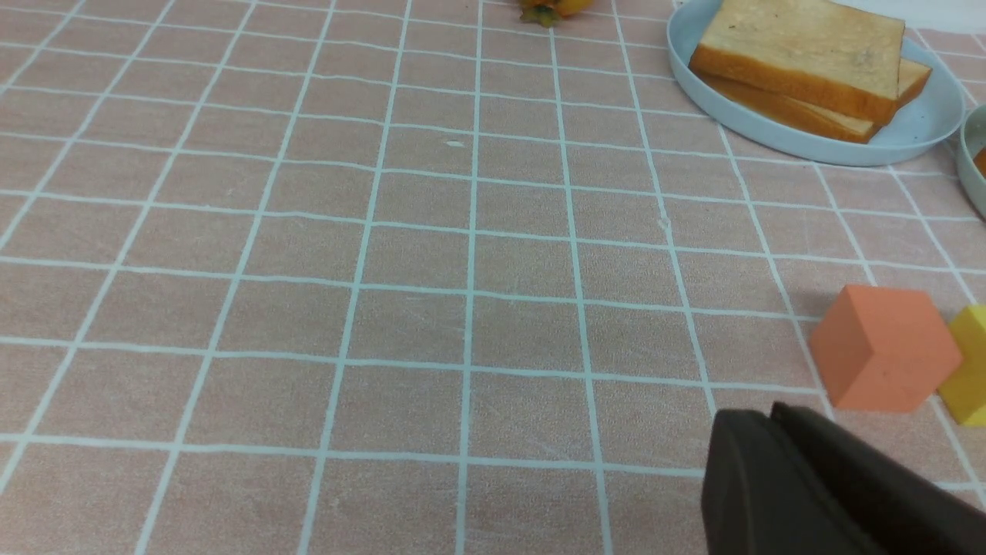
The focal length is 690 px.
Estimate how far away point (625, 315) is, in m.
0.32
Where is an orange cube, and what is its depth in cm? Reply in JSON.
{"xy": [877, 351], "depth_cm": 26.6}
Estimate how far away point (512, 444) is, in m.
0.26
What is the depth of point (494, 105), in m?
0.43
